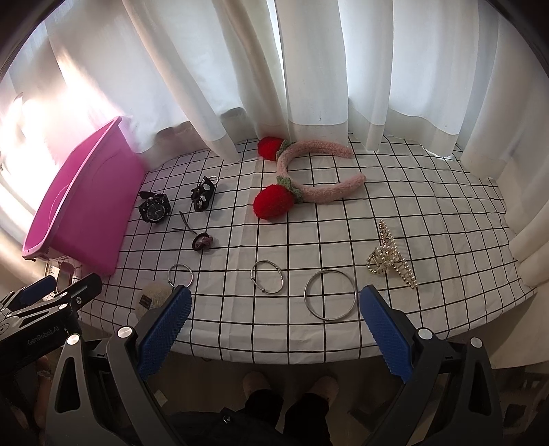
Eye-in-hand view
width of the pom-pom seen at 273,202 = 6.4 cm.
